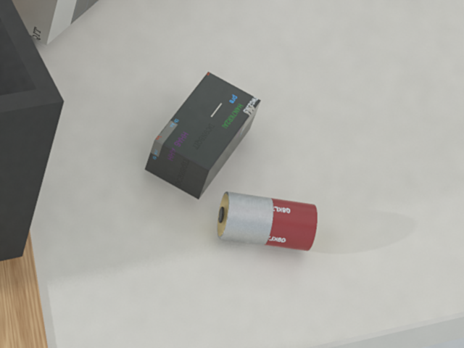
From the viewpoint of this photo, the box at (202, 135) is 96.5 cm away.
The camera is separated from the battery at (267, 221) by 94.1 cm.
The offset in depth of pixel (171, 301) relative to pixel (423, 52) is -17.8 cm.
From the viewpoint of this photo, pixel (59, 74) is 100.5 cm away.
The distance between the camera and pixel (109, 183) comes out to 96.1 cm.
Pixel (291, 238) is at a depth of 94.6 cm.
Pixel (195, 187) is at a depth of 96.3 cm.
